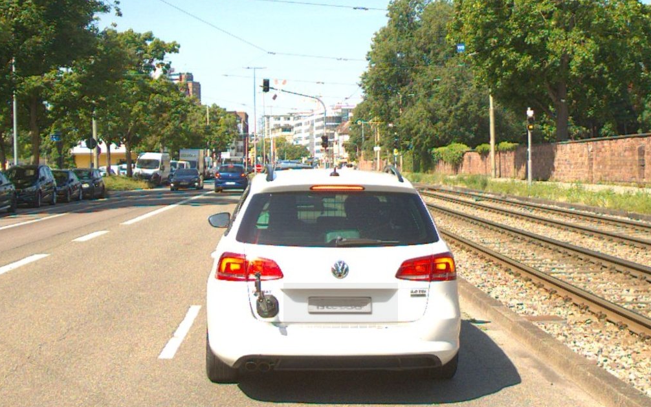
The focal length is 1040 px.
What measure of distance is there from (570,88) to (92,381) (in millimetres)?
56529

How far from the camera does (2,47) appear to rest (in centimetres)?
4227

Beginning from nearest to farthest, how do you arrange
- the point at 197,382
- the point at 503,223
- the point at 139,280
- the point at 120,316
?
the point at 197,382 < the point at 120,316 < the point at 139,280 < the point at 503,223

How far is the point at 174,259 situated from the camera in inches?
646

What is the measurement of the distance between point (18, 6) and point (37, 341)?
128 feet

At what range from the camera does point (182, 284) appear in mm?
13171

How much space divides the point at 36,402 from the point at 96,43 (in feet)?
156

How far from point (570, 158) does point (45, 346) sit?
47426 mm

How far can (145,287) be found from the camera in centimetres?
1276

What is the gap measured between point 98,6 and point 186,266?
33758mm

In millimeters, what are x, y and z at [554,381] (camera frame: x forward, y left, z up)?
(7309, -1600, -1181)

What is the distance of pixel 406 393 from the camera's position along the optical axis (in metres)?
6.67

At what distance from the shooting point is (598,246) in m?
17.9

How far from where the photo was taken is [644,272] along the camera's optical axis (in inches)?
539

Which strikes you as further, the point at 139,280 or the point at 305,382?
the point at 139,280

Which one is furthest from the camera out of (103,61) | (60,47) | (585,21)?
(103,61)

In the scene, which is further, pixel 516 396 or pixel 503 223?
pixel 503 223

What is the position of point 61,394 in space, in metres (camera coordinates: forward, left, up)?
(6.96, 1.74, -1.19)

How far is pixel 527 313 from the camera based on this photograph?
33.4ft

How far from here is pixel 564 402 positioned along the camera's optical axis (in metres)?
6.71

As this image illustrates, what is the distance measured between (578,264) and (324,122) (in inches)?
1946

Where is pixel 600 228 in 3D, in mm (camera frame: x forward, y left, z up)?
(23425, -6194, -527)

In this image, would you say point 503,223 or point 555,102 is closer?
point 503,223
